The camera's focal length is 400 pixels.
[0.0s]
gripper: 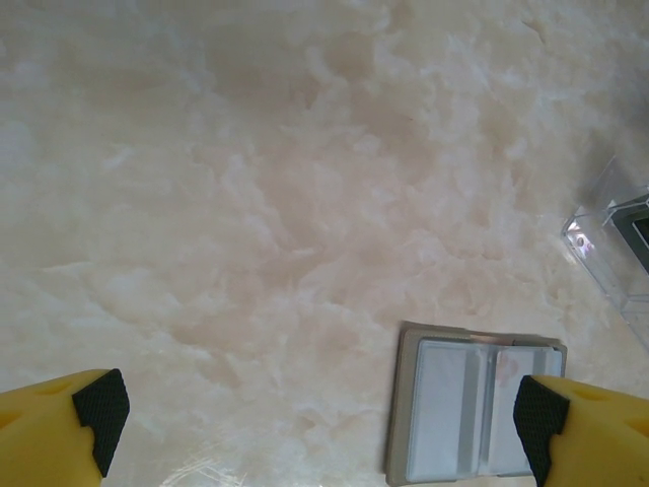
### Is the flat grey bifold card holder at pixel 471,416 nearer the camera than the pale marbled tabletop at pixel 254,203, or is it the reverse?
The pale marbled tabletop.

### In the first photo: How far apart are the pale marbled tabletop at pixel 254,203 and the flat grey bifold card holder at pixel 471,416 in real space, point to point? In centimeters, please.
Approximately 21.3 centimetres.

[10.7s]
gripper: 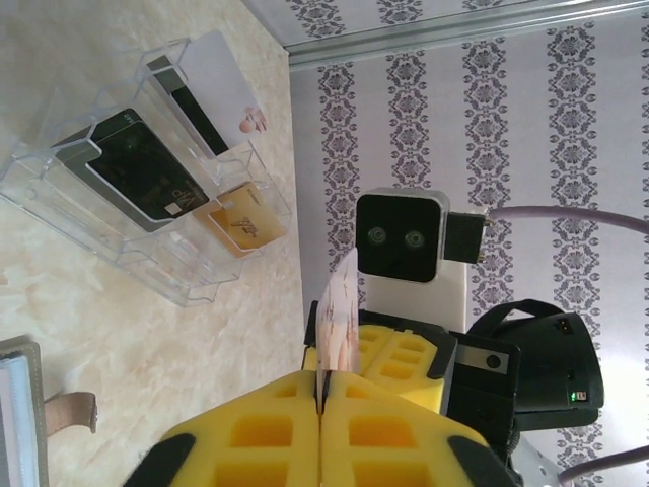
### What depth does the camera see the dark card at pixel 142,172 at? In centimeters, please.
Approximately 25.8 centimetres.

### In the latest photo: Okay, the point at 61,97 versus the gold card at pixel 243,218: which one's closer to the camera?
The point at 61,97.

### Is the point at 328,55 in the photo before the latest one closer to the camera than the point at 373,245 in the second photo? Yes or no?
No.

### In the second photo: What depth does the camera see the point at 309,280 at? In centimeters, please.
Approximately 79.3 centimetres.

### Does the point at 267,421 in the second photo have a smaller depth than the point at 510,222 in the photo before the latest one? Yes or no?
Yes.

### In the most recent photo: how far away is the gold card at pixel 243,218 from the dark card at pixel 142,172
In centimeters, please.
Approximately 10.6 centimetres.

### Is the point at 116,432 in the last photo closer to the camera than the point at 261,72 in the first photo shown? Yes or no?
No.

